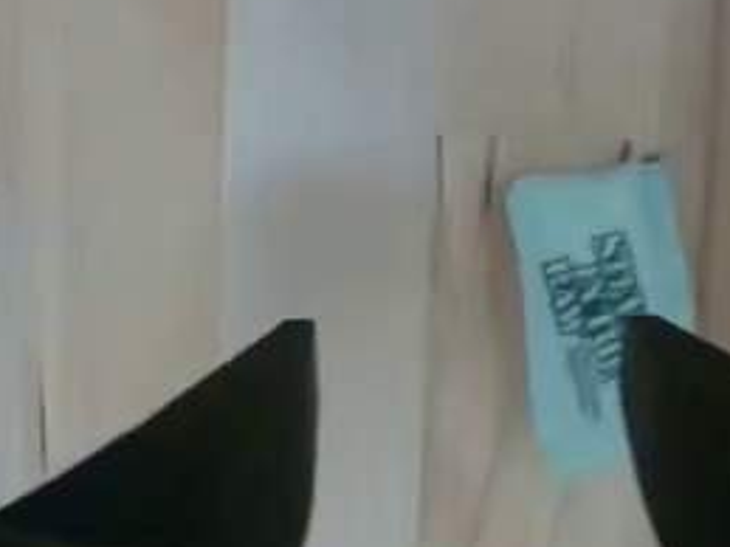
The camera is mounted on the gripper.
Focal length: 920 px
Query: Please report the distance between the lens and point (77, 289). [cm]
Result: 19.4
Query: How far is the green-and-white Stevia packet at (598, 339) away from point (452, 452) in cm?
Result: 3.8
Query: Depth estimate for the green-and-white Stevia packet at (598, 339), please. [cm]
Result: 18.1
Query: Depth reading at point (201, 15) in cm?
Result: 18.0
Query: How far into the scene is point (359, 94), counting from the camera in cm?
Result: 17.9
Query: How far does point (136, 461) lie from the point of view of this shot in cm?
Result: 7.2
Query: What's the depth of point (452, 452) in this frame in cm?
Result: 19.0
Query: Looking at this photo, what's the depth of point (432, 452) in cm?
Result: 19.0
